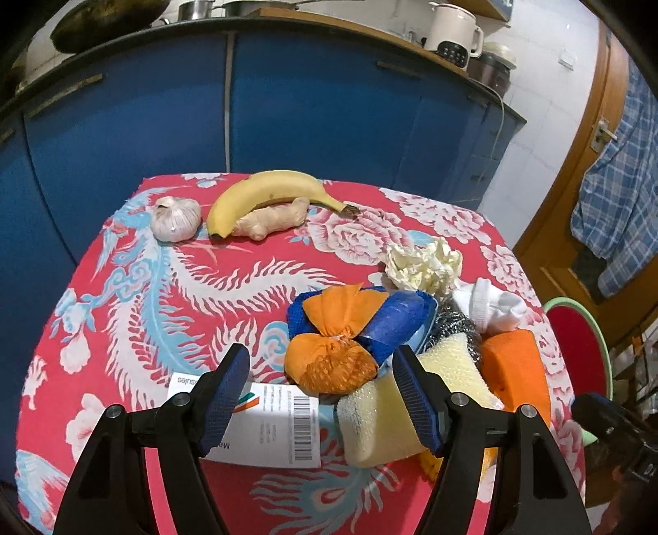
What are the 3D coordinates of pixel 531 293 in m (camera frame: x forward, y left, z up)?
(0.257, -0.280, -0.016)

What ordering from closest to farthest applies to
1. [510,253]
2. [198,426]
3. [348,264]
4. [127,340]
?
[198,426], [127,340], [348,264], [510,253]

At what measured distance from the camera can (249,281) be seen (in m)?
0.207

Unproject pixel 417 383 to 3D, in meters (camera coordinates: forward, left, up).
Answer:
(0.086, -0.036, -0.039)

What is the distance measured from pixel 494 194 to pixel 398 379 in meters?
1.383

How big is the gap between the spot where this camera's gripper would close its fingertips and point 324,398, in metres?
0.044

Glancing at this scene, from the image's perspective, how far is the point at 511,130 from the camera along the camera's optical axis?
782mm

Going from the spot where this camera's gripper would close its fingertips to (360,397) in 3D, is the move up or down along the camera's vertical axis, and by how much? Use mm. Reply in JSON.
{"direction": "down", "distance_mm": 30}

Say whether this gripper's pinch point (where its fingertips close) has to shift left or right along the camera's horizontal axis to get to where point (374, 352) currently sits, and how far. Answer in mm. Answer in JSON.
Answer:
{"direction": "right", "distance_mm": 32}

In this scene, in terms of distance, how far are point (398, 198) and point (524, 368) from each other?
28.4 cm

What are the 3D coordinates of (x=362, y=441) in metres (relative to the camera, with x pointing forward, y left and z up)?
(0.118, -0.021, -0.087)

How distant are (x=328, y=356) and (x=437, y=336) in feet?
0.285

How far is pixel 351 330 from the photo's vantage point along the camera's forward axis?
142 mm

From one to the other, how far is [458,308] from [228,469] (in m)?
0.199

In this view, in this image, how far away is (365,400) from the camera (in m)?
0.129

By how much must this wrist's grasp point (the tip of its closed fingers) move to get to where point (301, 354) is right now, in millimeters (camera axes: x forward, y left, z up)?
(6, 12, -5)

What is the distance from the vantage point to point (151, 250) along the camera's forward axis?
212 millimetres

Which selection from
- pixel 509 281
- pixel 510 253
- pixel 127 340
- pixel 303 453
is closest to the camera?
pixel 303 453

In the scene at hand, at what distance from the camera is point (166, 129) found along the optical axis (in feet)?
1.005

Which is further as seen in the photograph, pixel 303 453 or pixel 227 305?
pixel 227 305

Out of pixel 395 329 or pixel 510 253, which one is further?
pixel 510 253

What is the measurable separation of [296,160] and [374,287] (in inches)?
16.47

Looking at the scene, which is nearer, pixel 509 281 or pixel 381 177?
pixel 509 281

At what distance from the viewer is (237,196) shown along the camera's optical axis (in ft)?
0.770

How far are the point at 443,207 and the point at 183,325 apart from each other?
37.8 centimetres

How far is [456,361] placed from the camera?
0.392ft

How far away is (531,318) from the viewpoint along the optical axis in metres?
0.227
